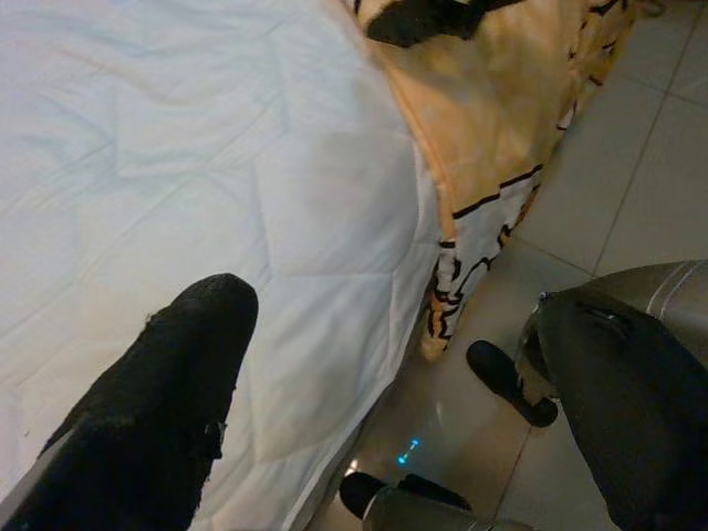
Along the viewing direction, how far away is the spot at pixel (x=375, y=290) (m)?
0.310 m
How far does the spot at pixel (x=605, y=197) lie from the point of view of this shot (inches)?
37.7 in
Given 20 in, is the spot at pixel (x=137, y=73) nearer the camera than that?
Yep
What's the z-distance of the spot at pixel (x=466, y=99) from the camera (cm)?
33.0 cm
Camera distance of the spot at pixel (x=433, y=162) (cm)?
33.2 cm
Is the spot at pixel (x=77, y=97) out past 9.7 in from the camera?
Yep
